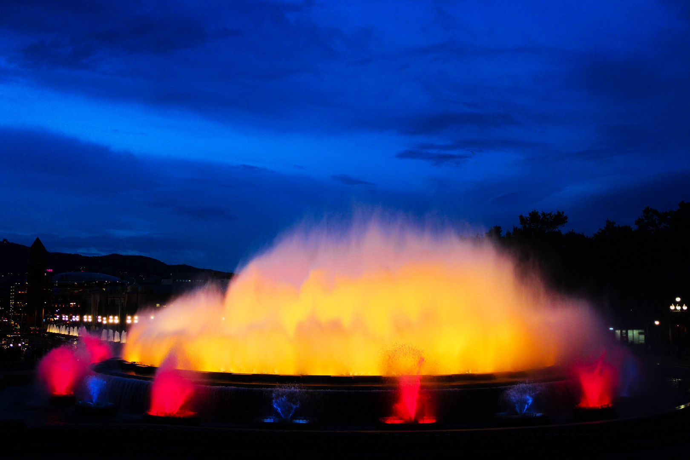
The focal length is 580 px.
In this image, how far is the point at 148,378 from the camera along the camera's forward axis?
17734mm

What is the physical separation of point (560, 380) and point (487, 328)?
600 centimetres

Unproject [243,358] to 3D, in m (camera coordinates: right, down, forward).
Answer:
(-3.72, 4.72, 21.17)

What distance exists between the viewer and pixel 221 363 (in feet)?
69.1

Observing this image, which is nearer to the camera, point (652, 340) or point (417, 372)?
point (417, 372)

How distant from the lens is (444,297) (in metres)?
25.5

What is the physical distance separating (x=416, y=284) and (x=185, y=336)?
1006 cm

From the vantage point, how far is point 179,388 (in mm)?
16422

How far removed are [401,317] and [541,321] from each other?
7945mm

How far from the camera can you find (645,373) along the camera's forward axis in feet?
88.4

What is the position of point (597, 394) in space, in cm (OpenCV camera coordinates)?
(783, 510, 1795)

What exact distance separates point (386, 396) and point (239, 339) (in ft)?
26.2

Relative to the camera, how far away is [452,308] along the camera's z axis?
25188mm

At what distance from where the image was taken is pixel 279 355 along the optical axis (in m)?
21.0

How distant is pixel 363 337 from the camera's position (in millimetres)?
21688

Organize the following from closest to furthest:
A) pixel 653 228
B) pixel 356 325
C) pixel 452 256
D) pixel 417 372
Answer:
1. pixel 417 372
2. pixel 356 325
3. pixel 452 256
4. pixel 653 228

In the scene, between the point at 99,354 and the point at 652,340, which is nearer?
the point at 99,354

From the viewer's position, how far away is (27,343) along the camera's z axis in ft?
138

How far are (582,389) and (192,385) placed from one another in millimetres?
11776

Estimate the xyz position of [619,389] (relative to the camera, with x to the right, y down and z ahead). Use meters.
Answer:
(10.16, 5.91, 21.44)

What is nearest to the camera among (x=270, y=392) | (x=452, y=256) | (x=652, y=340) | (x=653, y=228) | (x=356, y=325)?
(x=270, y=392)

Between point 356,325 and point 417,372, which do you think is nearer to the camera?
point 417,372

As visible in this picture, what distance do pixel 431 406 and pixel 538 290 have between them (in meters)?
31.4
